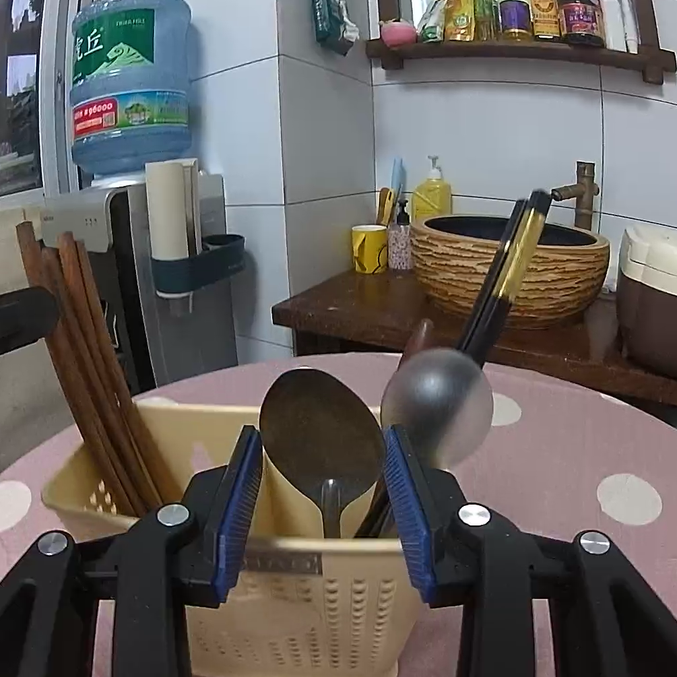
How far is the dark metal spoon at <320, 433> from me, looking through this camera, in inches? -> roughly 4.9 inches
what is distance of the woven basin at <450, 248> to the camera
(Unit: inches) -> roughly 23.9 inches
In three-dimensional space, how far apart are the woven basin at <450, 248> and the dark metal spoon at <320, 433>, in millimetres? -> roughly 545 millimetres
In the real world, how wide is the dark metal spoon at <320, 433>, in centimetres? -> roughly 3.3 centimetres
